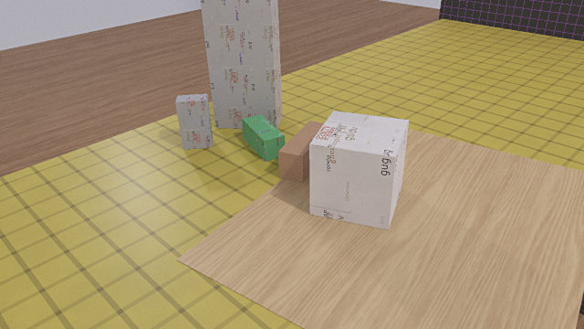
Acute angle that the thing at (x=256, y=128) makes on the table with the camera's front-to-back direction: 26°
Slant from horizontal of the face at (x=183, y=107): 90°
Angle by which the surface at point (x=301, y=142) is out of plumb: 90°
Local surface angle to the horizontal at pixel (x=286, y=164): 90°
